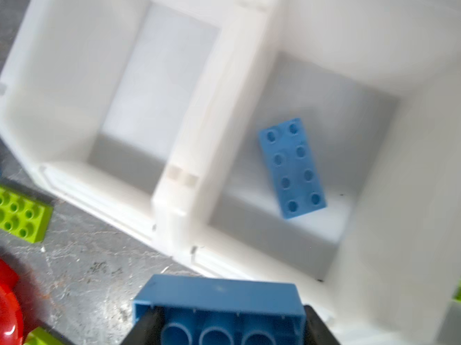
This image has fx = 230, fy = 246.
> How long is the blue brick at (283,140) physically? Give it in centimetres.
6.2 centimetres
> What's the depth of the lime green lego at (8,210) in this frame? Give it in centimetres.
20.8 centimetres
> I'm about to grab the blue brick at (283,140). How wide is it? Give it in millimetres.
31 millimetres
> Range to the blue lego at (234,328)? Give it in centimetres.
8.7 centimetres
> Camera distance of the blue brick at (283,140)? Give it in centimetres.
16.5 centimetres
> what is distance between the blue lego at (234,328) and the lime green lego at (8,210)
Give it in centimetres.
23.4 centimetres
